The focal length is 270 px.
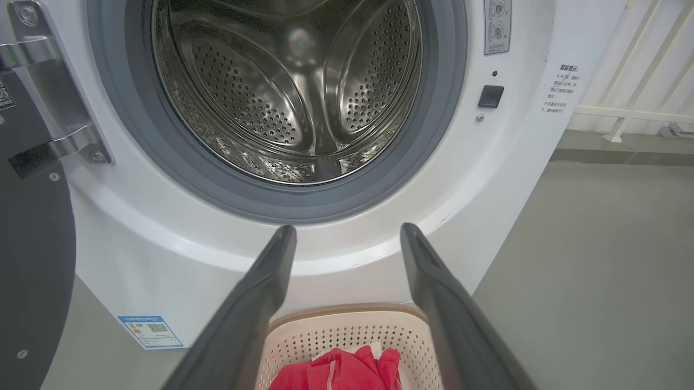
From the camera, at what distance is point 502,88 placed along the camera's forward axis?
0.266 meters

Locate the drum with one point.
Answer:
(282, 92)

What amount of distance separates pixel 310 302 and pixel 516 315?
46.1 cm

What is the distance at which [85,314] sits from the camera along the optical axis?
1.690 ft

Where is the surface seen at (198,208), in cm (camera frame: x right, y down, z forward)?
(-17.3, 2.3, 30.7)

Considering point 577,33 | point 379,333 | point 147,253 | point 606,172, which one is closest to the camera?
point 577,33

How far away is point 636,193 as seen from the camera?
0.959 meters

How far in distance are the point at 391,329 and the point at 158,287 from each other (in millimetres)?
355

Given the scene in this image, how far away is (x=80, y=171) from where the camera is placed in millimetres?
253

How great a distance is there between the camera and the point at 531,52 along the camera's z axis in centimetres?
24.2

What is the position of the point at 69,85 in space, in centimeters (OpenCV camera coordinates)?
(-23.1, -8.6, 20.9)

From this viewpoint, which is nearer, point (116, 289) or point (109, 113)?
point (109, 113)

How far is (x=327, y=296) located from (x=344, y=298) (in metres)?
0.027

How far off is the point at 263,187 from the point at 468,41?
283mm

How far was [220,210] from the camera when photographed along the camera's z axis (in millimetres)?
315

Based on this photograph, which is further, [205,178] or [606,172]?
[606,172]

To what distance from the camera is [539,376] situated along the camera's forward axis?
0.466m

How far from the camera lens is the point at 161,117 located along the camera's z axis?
0.258 m
